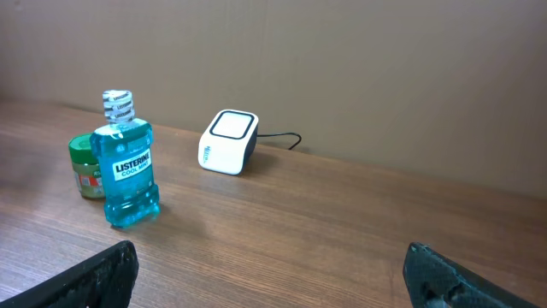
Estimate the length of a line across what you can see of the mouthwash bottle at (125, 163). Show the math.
Physical size ≈ 17.2 cm
Opposite edges: (112, 90), (136, 221)
Apparent size = √((136 - 112)² + (221 - 90)²) = 133 px
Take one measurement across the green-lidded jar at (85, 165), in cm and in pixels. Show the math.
Physical size ≈ 9.3 cm
Opposite edges: (78, 136), (93, 198)
Apparent size = √((93 - 78)² + (198 - 136)²) = 64 px
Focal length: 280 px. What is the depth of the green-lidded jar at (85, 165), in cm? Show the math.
Distance from the camera = focal length × physical size / apparent size = 280 × 9.3 / 64 = 40.7 cm
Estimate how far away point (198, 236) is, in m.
0.36
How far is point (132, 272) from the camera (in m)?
0.09
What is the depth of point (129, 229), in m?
0.36
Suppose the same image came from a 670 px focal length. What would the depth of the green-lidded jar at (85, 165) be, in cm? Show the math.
Distance from the camera = focal length × physical size / apparent size = 670 × 9.3 / 64 = 97.4 cm
